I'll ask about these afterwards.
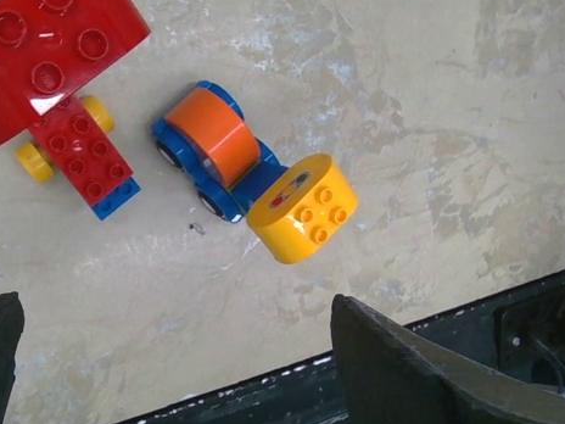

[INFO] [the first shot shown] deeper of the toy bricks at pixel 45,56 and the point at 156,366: The point at 156,366
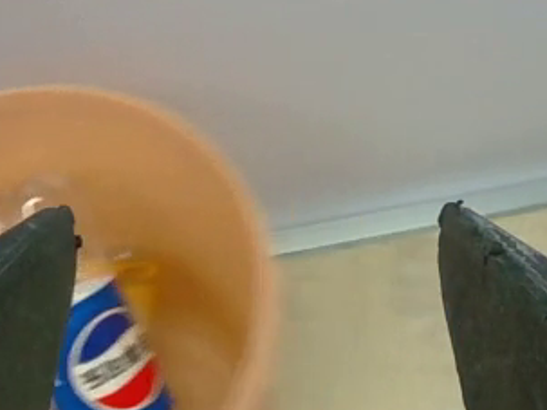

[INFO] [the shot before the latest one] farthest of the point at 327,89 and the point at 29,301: The point at 327,89
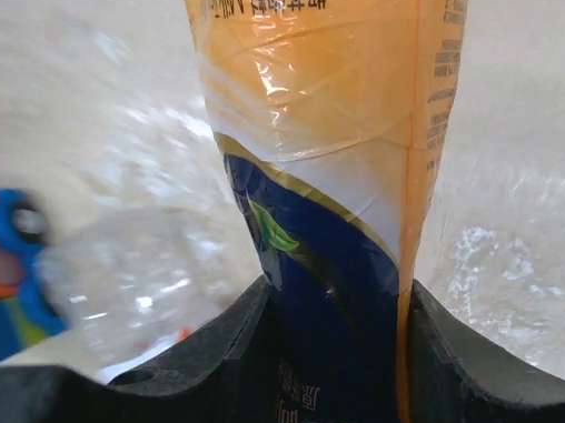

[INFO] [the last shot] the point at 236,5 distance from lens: 9.8 centimeters
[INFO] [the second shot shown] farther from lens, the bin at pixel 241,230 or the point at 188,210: The point at 188,210
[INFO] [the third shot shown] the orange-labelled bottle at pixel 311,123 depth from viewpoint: 9.9 centimeters
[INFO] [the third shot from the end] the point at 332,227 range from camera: 30.6 centimeters
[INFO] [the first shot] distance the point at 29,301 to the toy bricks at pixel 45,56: 25.1 centimeters
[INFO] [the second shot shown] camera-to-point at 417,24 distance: 46.2 centimeters
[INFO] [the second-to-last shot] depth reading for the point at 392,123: 53.8 centimeters
